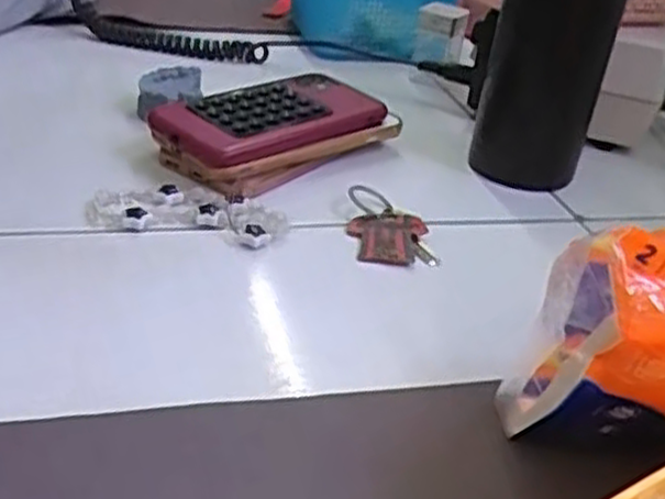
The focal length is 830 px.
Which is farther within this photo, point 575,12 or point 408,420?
point 575,12

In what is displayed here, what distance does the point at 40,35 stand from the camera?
72.3 centimetres

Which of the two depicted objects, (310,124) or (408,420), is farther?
(310,124)

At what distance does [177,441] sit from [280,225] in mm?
176

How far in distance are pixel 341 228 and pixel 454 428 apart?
6.63 inches

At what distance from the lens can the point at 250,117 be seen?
0.509 meters

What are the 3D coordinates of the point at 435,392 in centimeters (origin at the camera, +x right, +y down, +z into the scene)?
(4.3, 6.0, 35.2)

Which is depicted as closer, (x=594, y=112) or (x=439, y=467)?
(x=439, y=467)

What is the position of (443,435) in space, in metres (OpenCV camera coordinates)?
(0.044, 0.073, 0.330)

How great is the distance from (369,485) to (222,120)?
267mm

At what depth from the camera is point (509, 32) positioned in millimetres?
525

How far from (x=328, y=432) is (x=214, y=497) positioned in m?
0.056

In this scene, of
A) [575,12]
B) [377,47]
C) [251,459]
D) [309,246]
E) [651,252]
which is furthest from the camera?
[377,47]

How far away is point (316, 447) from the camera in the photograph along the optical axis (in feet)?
1.051

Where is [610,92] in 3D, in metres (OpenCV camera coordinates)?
(0.178, -0.100, 0.542)

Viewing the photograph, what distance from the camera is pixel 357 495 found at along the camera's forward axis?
305 millimetres

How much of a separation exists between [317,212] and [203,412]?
185mm

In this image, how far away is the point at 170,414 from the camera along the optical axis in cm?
32.4

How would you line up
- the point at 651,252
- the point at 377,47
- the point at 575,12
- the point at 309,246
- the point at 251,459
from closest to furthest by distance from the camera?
the point at 651,252
the point at 251,459
the point at 309,246
the point at 575,12
the point at 377,47

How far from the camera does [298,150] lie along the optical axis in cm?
51.4

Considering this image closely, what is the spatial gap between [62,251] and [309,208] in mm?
143

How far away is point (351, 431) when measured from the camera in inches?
12.98

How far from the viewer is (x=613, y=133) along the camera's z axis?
0.576m
